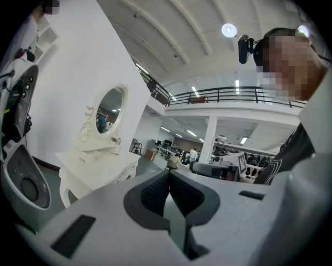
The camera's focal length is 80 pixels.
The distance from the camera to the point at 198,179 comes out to seven centimetres.
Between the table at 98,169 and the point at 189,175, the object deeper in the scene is the table at 98,169.
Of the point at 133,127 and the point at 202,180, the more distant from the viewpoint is the point at 133,127.
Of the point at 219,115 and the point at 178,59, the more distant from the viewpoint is the point at 178,59.
